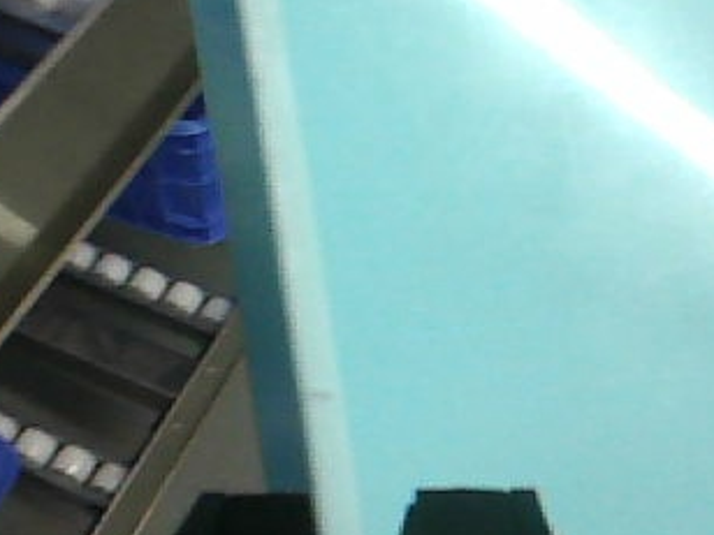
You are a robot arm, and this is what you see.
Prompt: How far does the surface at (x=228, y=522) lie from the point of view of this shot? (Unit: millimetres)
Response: approx. 102 mm

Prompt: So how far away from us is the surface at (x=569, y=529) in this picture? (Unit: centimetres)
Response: approx. 19.8 cm

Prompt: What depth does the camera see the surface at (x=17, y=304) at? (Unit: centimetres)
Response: approx. 45.7 cm

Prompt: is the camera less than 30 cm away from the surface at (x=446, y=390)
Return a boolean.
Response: true

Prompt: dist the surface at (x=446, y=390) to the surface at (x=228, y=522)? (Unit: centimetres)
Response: approx. 10.1 cm

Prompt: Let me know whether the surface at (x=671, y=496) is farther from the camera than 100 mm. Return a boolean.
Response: true

